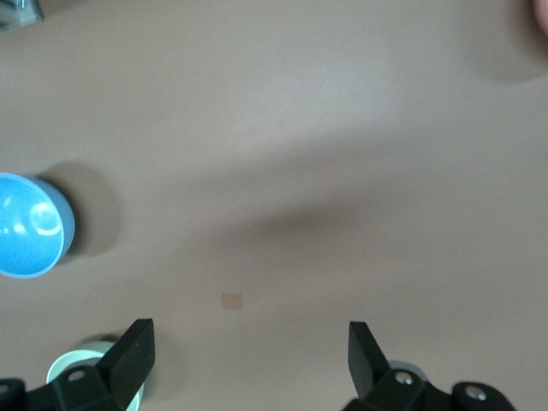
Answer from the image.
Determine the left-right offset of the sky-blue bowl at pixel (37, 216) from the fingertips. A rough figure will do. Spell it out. Left by thirty-two centimetres.
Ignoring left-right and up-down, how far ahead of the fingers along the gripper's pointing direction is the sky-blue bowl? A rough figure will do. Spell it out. Thirty centimetres.
